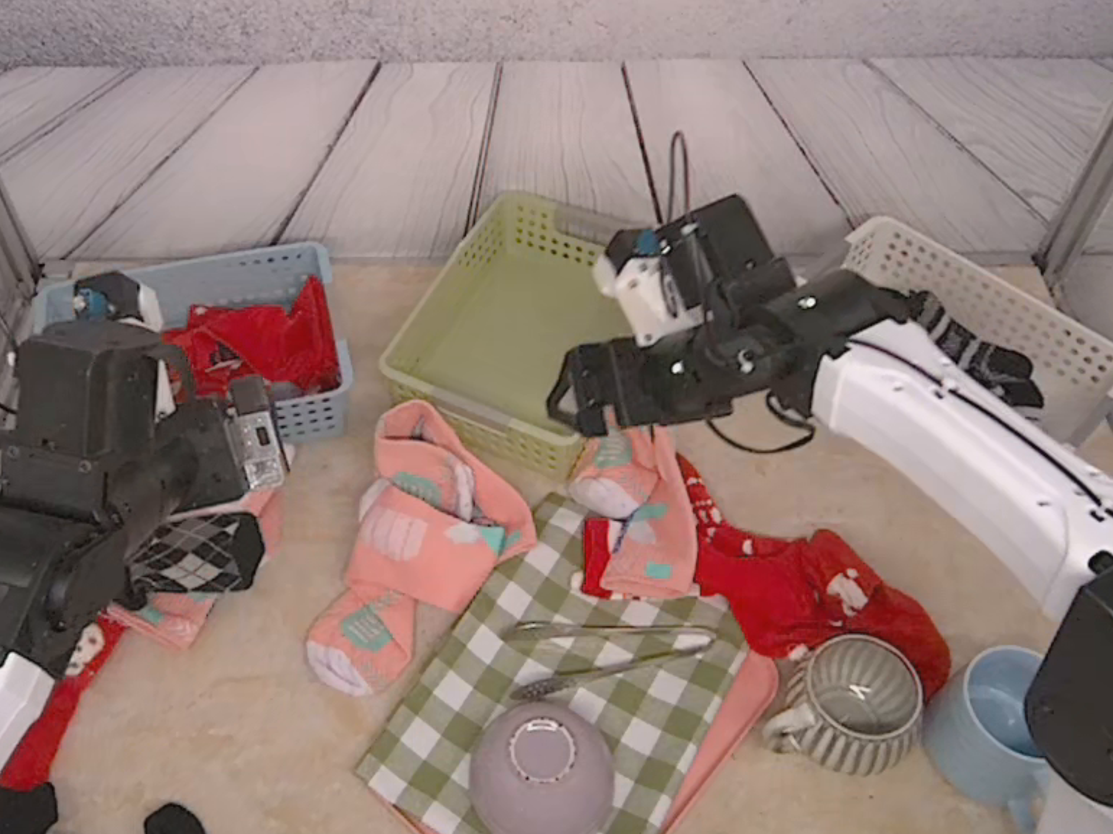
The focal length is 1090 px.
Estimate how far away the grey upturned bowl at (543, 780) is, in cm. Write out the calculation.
Endpoints: (468, 780), (618, 780)
True span ~ 11.5 cm
Span in the image = 618 - 468 = 150 px
Depth = focal length * true span / span in the image = 1090 * 11.5 / 150 = 83.6 cm
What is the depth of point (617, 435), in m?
1.05
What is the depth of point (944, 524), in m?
1.02
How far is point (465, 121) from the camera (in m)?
1.14
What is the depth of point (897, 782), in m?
0.86
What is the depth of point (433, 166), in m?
1.17
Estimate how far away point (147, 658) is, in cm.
93.7
